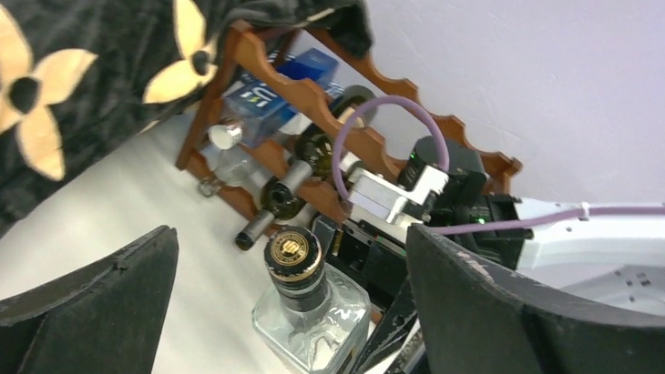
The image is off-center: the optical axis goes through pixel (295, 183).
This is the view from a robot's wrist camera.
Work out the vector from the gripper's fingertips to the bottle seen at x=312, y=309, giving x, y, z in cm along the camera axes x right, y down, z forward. (1.2, 5.5, 8.1)
